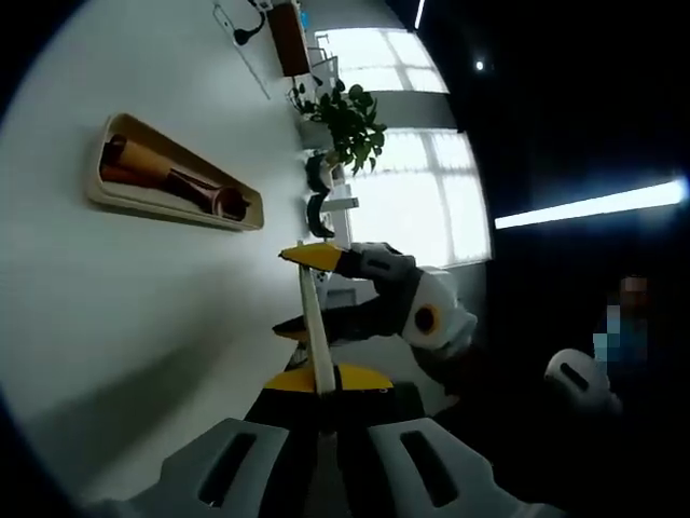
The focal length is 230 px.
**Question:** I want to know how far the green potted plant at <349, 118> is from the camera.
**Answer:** 77.5 cm

